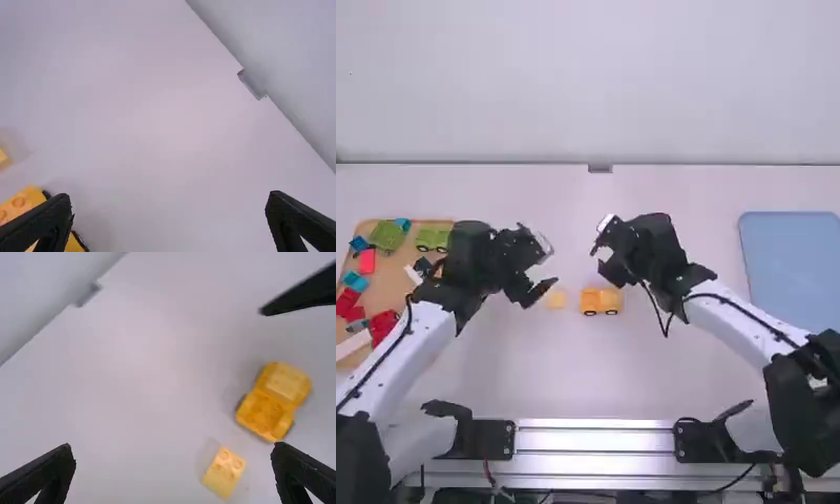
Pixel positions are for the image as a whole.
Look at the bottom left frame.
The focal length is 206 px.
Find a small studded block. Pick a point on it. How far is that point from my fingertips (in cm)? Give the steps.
Where the fingertips would meet: pixel (173, 454), depth: about 9.5 cm
Small studded block: pixel (225, 472), depth: about 21.9 cm
Forward = object depth - fingertip depth = 21.9 - 9.5 = 12.4 cm
Right of the fingertips: about 5.7 cm
Down from the fingertips: about 6.5 cm
Total distance = sqrt(forward^2 + right^2 + down^2) = sqrt(12.4^2 + 5.7^2 + 6.5^2) = 15.1 cm
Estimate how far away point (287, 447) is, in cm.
8.4
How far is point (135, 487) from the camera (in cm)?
24.8
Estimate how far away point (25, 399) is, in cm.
33.3
